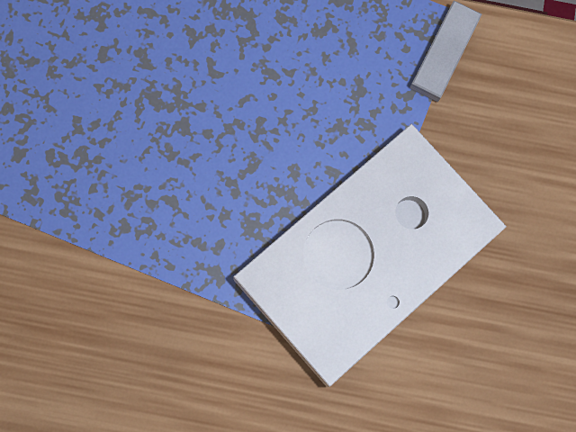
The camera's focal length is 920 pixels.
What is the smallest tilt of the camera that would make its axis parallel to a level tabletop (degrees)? 79
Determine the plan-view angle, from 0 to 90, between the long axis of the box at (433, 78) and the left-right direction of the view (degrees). 63
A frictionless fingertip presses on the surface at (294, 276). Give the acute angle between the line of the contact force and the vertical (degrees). 0
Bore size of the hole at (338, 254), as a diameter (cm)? 4
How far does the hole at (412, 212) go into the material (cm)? 1
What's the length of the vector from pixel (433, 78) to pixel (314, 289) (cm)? 13
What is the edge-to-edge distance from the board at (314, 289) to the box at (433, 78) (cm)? 2
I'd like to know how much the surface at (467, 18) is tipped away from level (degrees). 0
